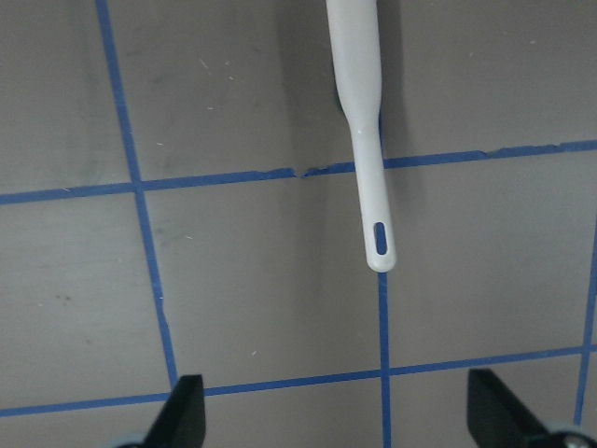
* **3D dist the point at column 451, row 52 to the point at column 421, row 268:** 21.4 centimeters.
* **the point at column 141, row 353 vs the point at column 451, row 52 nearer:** The point at column 451, row 52.
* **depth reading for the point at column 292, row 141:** 41.6 centimeters.
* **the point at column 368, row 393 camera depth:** 50.0 centimeters.
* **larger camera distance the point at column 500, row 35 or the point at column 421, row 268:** The point at column 421, row 268.
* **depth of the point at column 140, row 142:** 40.9 centimeters.
